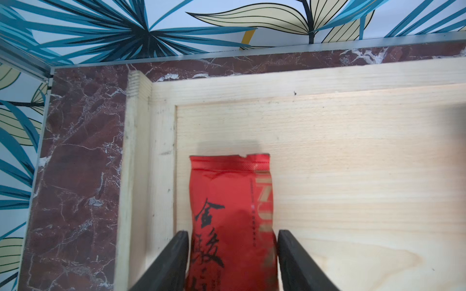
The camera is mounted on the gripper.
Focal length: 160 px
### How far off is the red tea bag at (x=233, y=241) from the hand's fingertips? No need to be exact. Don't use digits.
Seventeen millimetres

